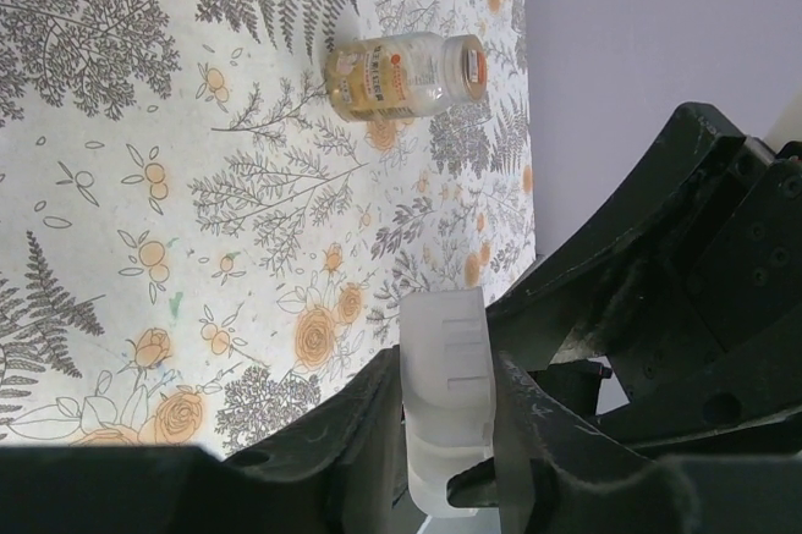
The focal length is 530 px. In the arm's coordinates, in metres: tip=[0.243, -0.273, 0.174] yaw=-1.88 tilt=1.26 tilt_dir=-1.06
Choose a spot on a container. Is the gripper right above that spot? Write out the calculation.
Container: at (401, 77)
Going straight down, the gripper lands at: (444, 360)
Gap right in the image ≈ 0.153 m (measured parallel to the ground, though from here the point appears left of the landing spot)
Gap up in the image ≈ 0.132 m
Image right, in the arm's axes = (cos(yaw), sin(yaw)) = (cos(-1.88), sin(-1.88)) = (-0.304, -0.953)
Image up, in the arm's axes = (-sin(yaw), cos(yaw)) = (0.953, -0.304)
Move = gap right × image right + gap up × image up = 0.153 × (-0.304, -0.953) + 0.132 × (0.953, -0.304) = (0.079, -0.186) m
New position = tip + move = (0.243, -0.273) + (0.079, -0.186) = (0.322, -0.459) m
Length of the move = √(0.079² + (-0.186)²) = 0.202 m
Lined up (within 0.02 m)? 0.202 ≥ 0.02, so no
